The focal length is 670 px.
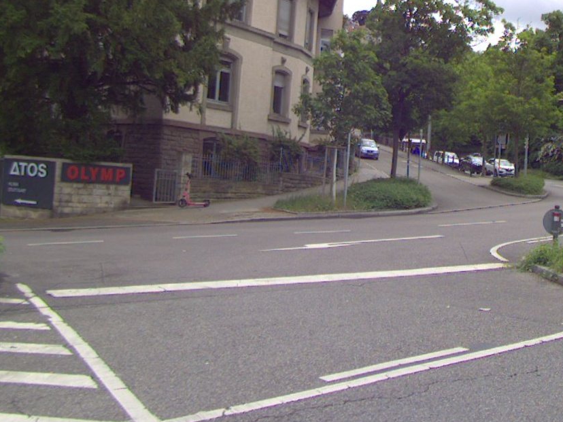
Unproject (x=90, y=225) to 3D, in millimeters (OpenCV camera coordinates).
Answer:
(-4845, 327, 18174)

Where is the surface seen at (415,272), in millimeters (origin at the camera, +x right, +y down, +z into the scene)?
(1931, 853, 9557)

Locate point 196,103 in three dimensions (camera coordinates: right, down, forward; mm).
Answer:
(-3091, -3828, 25157)

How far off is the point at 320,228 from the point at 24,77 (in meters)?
15.7

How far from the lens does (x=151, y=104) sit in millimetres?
27545

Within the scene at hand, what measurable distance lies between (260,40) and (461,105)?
2352 cm

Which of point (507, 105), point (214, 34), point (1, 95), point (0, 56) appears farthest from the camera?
point (507, 105)

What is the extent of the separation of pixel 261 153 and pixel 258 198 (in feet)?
19.0

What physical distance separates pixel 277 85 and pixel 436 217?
20738mm

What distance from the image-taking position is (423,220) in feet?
59.3

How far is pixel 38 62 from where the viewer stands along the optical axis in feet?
72.5

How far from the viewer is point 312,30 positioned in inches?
1391

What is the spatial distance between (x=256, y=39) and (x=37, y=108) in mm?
11073

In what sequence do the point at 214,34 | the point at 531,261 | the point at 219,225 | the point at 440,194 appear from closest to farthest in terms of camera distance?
the point at 531,261 → the point at 219,225 → the point at 214,34 → the point at 440,194

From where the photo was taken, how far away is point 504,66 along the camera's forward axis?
37899 millimetres

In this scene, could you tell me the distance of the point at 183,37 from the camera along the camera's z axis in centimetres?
2288

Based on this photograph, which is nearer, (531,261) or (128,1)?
(531,261)

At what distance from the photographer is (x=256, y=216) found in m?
21.0

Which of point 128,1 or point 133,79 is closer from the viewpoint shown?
point 128,1

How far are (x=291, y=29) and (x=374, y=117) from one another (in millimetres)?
9825

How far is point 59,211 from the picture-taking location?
2332 cm

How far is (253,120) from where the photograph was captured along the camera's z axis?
3091cm

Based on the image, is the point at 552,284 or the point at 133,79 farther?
the point at 133,79
